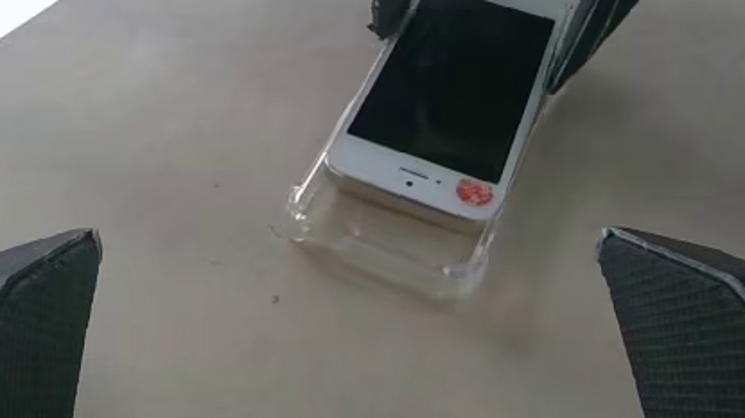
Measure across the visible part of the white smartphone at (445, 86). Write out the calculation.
Physical size ≈ 5.7 cm
Opposite edges: (378, 61), (534, 121)
Apparent size = √((534 - 378)² + (121 - 61)²) = 167 px
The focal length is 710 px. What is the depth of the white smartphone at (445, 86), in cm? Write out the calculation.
Distance from the camera = focal length × physical size / apparent size = 710 × 5.7 / 167 = 24.2 cm
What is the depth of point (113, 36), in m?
0.267
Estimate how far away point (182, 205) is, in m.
0.208
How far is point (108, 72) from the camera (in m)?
0.251
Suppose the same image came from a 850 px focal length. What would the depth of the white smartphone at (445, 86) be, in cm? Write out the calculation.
Distance from the camera = focal length × physical size / apparent size = 850 × 5.7 / 167 = 29.0 cm
